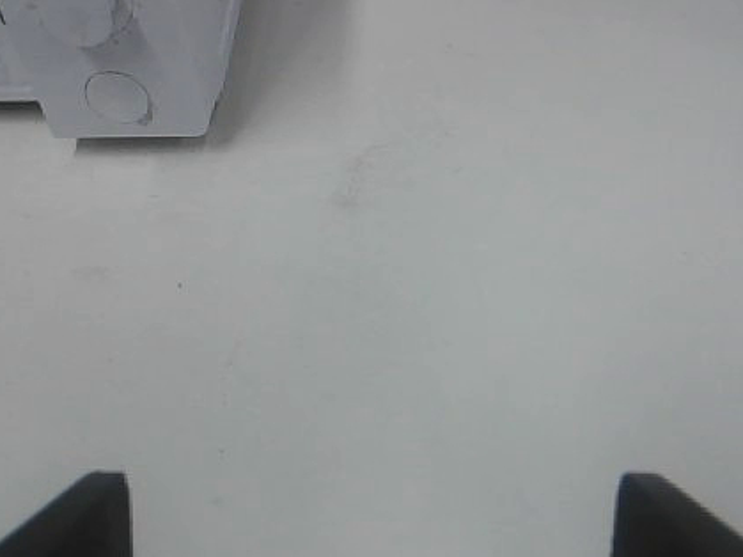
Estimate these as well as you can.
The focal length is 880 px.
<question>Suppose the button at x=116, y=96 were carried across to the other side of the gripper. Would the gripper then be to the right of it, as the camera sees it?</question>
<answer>no</answer>
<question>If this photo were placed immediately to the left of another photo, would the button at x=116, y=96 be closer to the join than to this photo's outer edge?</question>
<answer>no</answer>
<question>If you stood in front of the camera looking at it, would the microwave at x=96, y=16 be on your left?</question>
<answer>no</answer>
